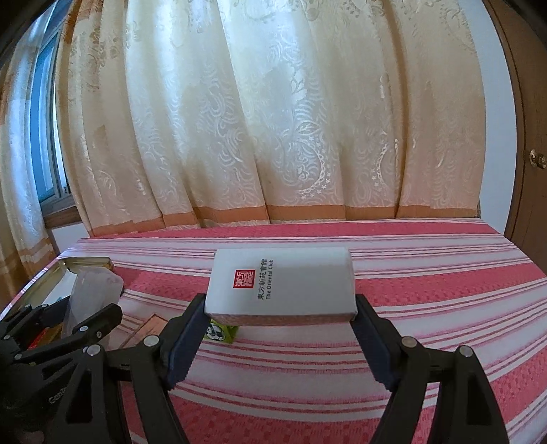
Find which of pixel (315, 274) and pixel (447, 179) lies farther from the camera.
pixel (447, 179)
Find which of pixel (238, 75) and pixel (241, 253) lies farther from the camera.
pixel (238, 75)
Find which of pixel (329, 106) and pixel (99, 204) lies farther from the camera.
pixel (99, 204)
